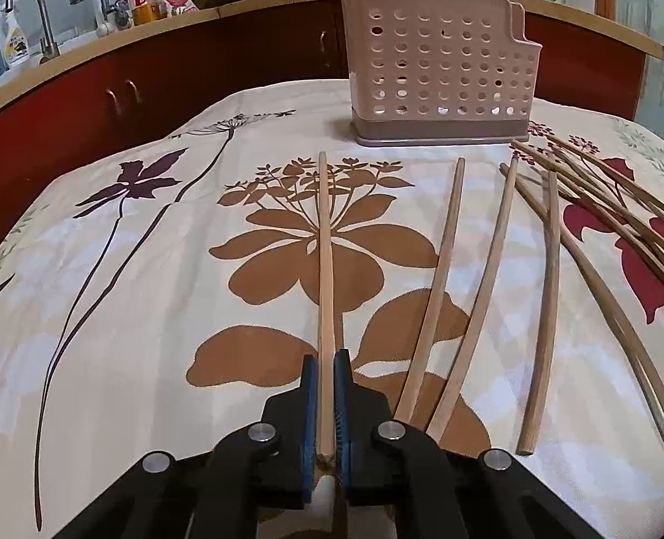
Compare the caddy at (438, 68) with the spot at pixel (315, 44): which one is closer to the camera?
The caddy at (438, 68).
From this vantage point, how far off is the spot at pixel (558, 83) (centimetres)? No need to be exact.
54cm.
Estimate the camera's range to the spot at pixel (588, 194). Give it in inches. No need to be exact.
8in.
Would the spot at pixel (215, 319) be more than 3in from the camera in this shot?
Yes.
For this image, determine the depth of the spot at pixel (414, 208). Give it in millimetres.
215mm.
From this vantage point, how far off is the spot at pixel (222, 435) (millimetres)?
118mm.
